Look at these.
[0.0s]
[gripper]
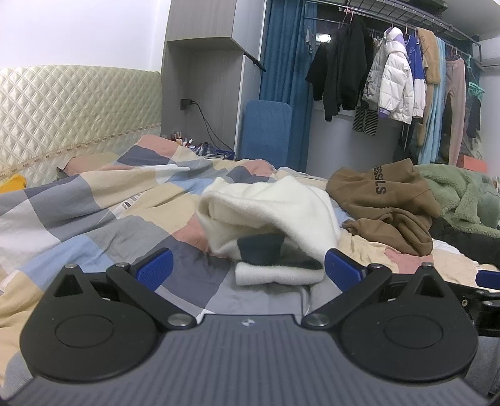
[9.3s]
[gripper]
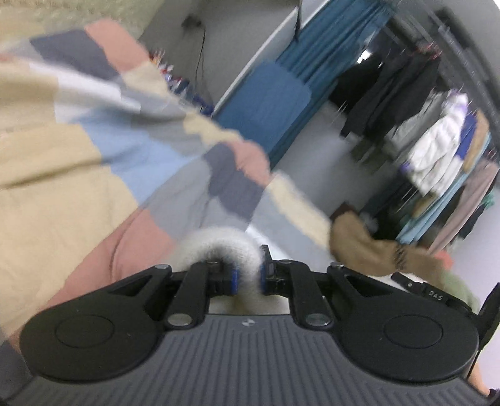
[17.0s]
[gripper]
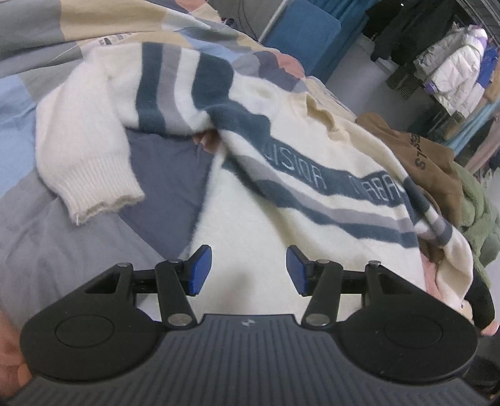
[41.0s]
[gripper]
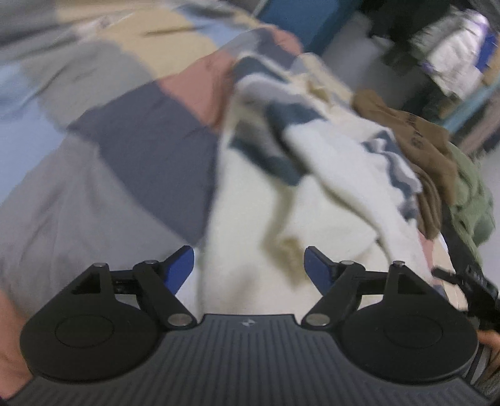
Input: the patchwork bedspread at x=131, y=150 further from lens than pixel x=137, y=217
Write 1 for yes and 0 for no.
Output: 1
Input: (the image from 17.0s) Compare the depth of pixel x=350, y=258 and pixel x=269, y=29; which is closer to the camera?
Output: pixel x=350, y=258
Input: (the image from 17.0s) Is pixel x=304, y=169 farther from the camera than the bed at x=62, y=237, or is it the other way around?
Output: pixel x=304, y=169
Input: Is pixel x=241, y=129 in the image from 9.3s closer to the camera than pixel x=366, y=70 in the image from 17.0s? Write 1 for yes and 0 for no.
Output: 1
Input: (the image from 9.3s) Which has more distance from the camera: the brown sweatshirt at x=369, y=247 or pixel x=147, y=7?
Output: pixel x=147, y=7
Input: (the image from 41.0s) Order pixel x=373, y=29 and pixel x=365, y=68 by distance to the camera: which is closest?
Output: pixel x=373, y=29
